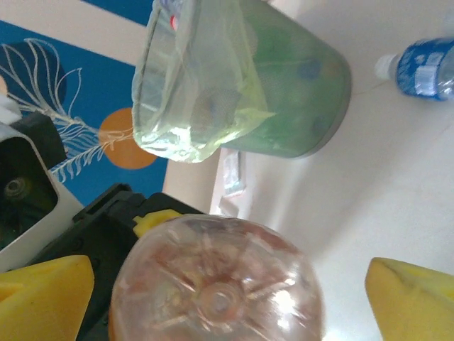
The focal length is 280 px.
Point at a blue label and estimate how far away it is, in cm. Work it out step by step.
Pixel: (418, 69)
Edge pixels: (418, 96), (428, 39)
Apparent size = sqrt((428 - 418)^2 + (96 - 39)^2) = 58 px
True size: about 5.8 cm
Distance = focal length * true size / apparent size = 280 * 5.8 / 58 = 28.0 cm
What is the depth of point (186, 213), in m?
0.142
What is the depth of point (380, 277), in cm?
8.7
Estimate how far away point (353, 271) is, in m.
0.383
